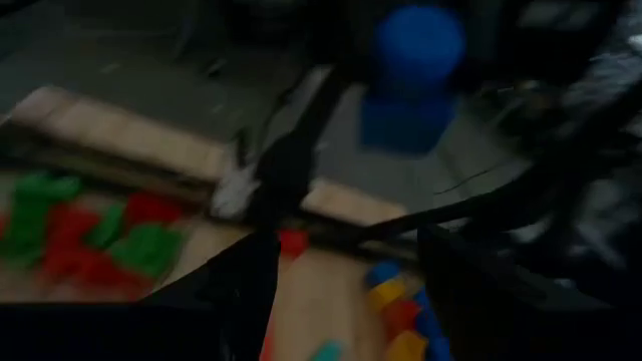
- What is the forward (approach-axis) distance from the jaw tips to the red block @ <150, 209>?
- 29.1 centimeters
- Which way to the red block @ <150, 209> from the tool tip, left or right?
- left
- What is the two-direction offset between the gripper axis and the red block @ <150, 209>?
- 23.8 centimeters left, 12.2 centimeters down
